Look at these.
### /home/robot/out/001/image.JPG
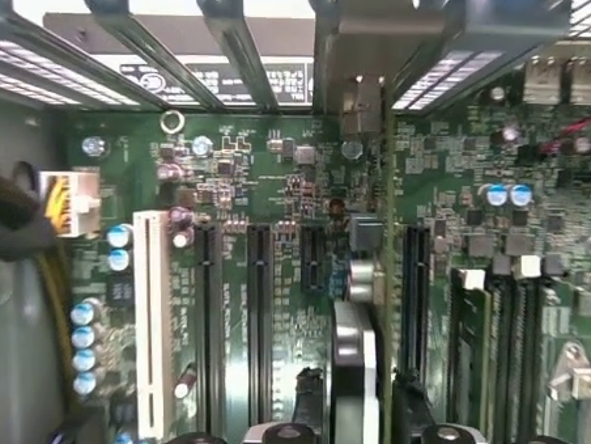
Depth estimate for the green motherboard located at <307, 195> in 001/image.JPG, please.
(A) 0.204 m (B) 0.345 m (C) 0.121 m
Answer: (A)
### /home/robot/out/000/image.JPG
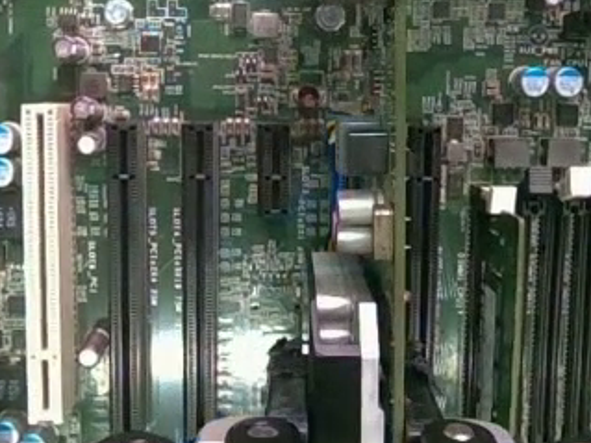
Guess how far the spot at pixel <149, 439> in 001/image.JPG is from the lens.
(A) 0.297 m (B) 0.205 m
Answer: (B)
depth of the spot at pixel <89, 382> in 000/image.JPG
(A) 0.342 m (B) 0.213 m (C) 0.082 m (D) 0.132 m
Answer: (B)
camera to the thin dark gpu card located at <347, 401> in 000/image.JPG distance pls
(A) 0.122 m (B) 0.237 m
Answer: (A)
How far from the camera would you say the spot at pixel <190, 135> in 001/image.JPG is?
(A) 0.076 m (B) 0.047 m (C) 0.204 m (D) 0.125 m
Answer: (C)
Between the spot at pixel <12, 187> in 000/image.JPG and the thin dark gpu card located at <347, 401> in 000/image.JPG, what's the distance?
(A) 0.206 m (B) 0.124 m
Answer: (B)
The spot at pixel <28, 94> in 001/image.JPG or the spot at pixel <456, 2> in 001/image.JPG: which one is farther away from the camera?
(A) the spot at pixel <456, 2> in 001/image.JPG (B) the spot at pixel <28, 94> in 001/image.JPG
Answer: (B)
